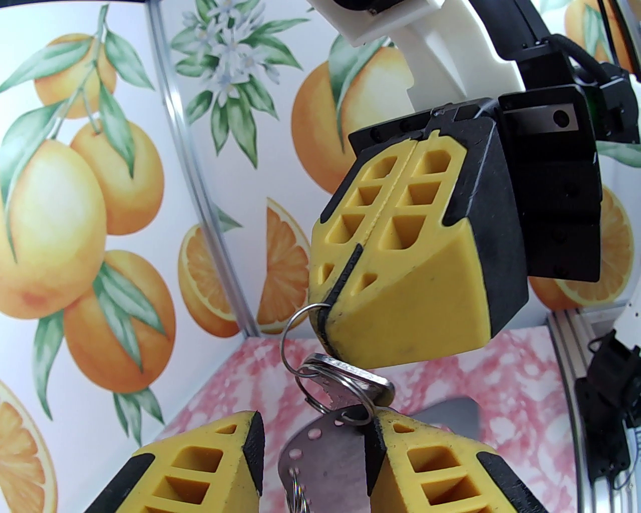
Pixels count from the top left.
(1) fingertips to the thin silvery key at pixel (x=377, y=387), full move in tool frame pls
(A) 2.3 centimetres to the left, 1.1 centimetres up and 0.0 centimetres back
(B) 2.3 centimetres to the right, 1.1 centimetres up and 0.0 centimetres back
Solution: B
